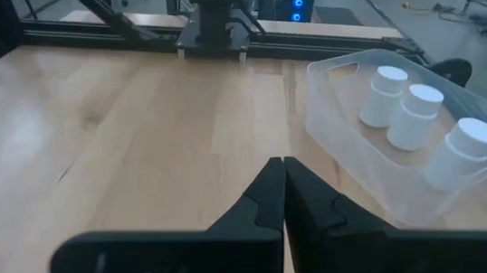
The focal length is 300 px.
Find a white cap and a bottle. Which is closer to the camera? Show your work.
White cap: at (473, 136), depth: about 26.8 cm
Bottle: at (388, 78), depth: about 34.2 cm
Depths: 26.8 < 34.2
Closer: white cap
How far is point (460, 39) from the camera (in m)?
3.08
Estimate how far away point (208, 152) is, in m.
0.34
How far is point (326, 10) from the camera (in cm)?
315.7
